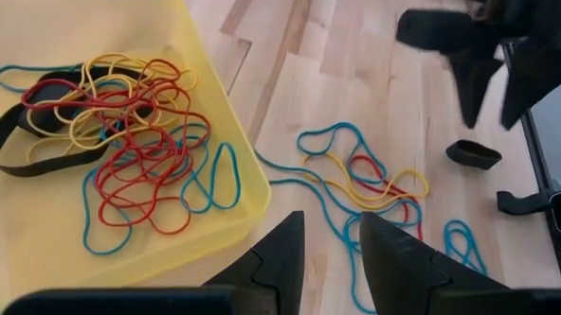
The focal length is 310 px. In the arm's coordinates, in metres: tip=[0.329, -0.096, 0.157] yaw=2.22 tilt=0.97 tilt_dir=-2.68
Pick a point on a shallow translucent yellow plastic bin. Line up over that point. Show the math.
Shallow translucent yellow plastic bin: at (70, 29)
Where the gripper would land: (268, 305)
Error right in the picture ≈ -0.230 m
Error up in the picture ≈ 0.263 m
Picture right, in the arm's axes = (cos(yaw), sin(yaw)) = (cos(2.22), sin(2.22)) = (-0.605, 0.797)
Picture up, in the arm's axes = (-sin(yaw), cos(yaw)) = (-0.797, -0.605)
Move = error right * picture right + error up * picture up = -0.230 * (-0.605, 0.797) + 0.263 * (-0.797, -0.605) = (-0.070, -0.342) m
New position = tip + move = (0.329, -0.096) + (-0.070, -0.342) = (0.259, -0.438) m
Length of the move = sqrt((-0.070)^2 + (-0.342)^2) = 0.349 m
Lined up already (within 0.02 m)? 0.349 >= 0.02, so no
